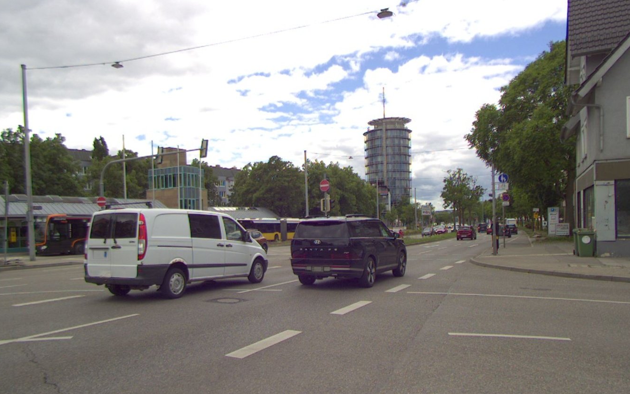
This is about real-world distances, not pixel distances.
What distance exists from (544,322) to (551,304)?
1.73m

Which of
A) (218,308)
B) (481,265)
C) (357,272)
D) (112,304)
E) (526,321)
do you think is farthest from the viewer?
(481,265)

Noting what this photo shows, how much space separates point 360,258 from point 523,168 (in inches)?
1054

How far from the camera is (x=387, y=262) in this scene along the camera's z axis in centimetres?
1298

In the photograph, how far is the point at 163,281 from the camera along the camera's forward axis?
31.5ft

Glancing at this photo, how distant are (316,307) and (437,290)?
10.5ft

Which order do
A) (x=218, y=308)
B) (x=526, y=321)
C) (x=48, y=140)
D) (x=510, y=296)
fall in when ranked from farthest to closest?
(x=48, y=140)
(x=510, y=296)
(x=218, y=308)
(x=526, y=321)

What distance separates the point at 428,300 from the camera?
28.7 feet

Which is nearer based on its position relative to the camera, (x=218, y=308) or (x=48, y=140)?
(x=218, y=308)

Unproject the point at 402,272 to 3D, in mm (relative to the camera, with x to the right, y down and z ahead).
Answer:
(2552, 2142, 13599)

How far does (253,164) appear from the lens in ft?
257

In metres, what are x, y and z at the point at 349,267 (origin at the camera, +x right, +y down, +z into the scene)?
(0.77, 1.53, 10.40)

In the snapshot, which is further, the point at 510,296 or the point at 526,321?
the point at 510,296

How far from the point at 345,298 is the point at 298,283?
2707mm

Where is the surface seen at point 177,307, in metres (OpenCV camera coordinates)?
(-2.42, 1.88, 8.00)

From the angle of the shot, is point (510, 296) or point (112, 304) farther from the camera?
point (510, 296)

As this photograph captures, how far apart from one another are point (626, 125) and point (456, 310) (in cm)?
1487

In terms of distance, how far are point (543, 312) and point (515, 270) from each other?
6531 mm

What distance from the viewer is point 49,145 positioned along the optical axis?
62.4 meters

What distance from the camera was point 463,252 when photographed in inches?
868

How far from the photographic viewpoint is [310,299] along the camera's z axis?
8.89m

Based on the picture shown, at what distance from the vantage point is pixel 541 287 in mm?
10413

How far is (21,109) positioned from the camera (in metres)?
26.5
